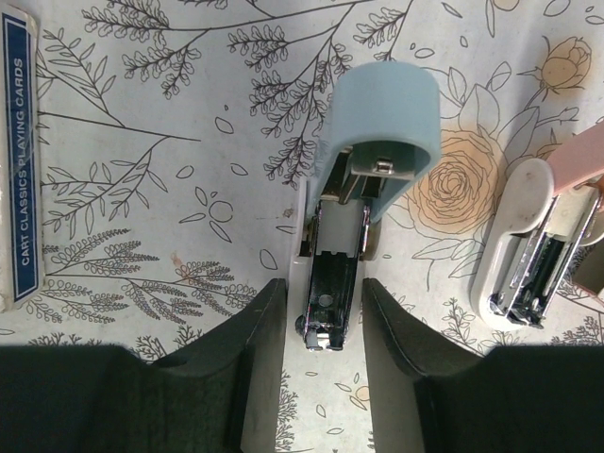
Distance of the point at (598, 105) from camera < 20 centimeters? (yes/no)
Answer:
Yes
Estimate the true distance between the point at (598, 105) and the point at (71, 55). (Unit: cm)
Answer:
Close to 18.1 centimeters.
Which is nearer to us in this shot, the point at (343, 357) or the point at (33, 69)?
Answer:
the point at (33, 69)
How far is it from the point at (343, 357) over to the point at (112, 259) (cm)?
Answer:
Roughly 9.4 centimeters.
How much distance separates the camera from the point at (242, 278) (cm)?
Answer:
I'd estimate 15.2 centimeters.
